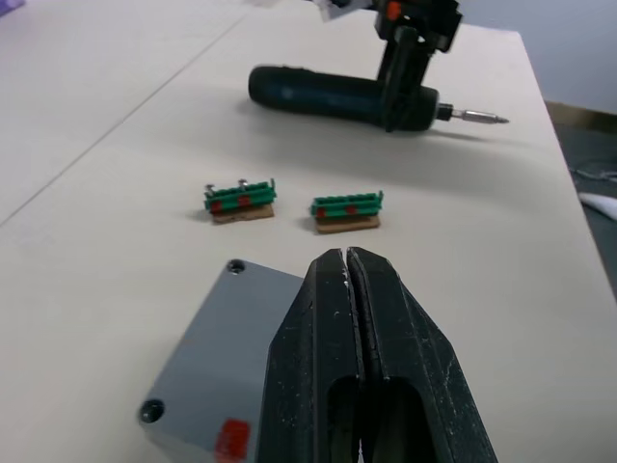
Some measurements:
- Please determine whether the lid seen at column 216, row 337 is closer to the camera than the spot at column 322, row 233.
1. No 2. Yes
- 2
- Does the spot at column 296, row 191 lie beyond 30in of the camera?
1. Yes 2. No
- 2
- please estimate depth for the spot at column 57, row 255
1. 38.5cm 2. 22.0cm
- 2
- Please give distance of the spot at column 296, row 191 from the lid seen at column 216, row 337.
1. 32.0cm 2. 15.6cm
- 2
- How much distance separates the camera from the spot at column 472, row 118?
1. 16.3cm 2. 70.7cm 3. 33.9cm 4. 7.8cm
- 3
